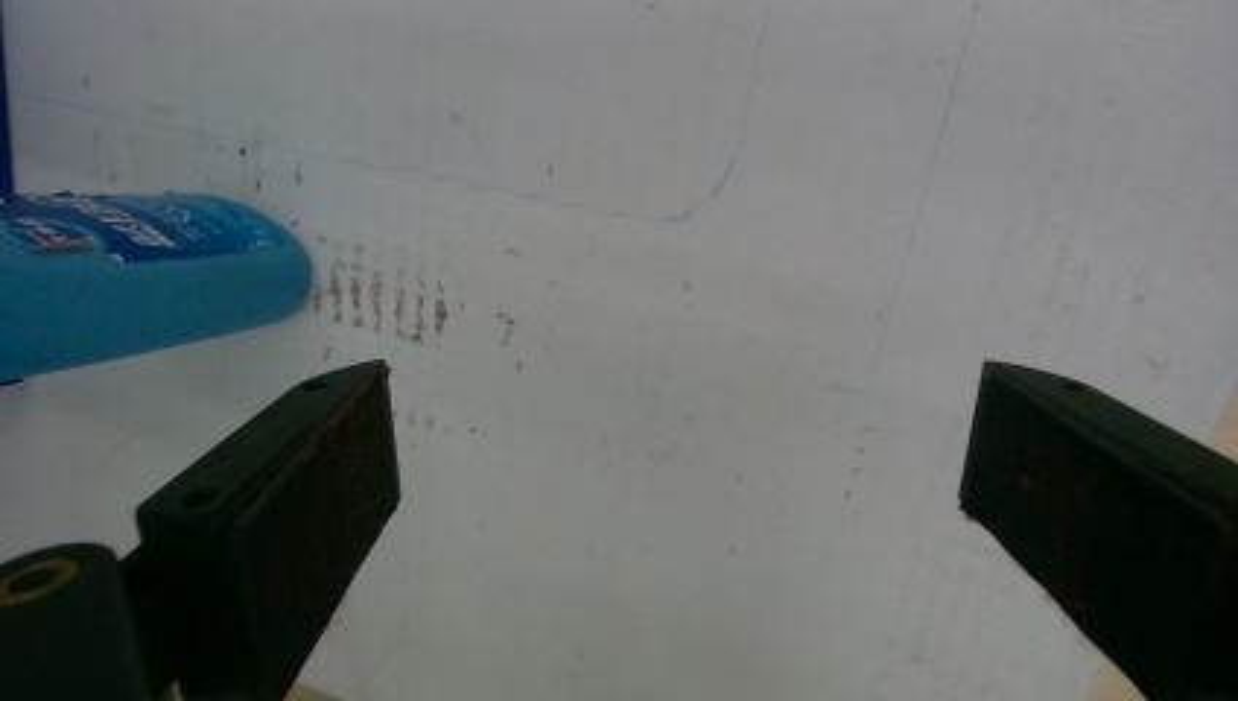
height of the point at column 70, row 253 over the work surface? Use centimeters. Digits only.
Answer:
8.7
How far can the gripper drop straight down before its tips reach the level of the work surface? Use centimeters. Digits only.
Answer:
14.0
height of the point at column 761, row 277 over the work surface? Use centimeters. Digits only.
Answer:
0.0
